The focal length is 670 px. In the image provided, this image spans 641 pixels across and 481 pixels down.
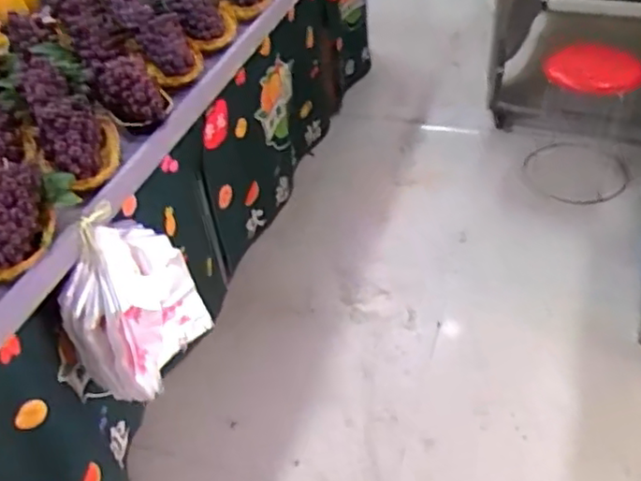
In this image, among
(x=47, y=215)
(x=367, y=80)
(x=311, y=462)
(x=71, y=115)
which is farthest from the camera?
(x=367, y=80)

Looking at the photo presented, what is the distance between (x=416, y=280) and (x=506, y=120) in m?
0.821

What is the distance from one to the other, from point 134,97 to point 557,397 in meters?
1.228

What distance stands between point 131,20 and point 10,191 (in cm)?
71.0

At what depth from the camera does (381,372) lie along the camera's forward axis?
1.732 meters

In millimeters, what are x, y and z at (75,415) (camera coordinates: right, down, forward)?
(-497, 356, 1355)

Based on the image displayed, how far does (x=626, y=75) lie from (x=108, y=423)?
1.752 metres

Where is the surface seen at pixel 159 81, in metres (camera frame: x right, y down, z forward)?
(-0.373, -0.367, 1.549)

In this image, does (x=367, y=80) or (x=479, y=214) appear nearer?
(x=479, y=214)

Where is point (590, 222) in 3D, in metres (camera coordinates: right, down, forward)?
(0.843, -0.057, 2.090)

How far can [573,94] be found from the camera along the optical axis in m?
2.080

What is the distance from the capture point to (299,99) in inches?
87.41

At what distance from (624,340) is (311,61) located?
127.1 centimetres

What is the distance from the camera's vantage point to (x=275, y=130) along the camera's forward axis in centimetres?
198.8

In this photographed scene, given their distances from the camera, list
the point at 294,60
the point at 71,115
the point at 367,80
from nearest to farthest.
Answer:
the point at 71,115 → the point at 294,60 → the point at 367,80

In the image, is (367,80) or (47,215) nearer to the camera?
(47,215)

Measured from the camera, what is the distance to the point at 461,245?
2.032m

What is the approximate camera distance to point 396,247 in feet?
6.623

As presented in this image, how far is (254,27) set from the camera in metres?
1.751

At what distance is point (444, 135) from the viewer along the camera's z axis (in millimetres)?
2449

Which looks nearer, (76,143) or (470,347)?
(76,143)

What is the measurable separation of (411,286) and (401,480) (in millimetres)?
581

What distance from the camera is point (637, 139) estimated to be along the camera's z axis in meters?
2.178
